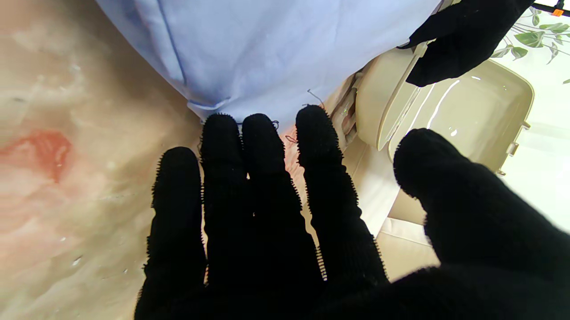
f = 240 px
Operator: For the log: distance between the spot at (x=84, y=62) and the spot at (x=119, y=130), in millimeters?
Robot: The distance is about 33 mm.
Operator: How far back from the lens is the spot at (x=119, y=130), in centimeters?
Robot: The camera is 12 cm from the spot at (x=119, y=130).
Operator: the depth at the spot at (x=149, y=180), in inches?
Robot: Around 6 in.
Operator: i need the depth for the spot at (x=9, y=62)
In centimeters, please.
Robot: That's 8 cm.
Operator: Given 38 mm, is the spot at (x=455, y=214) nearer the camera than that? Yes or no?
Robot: no
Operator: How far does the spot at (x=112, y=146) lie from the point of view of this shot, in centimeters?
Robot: I'd say 12 cm.
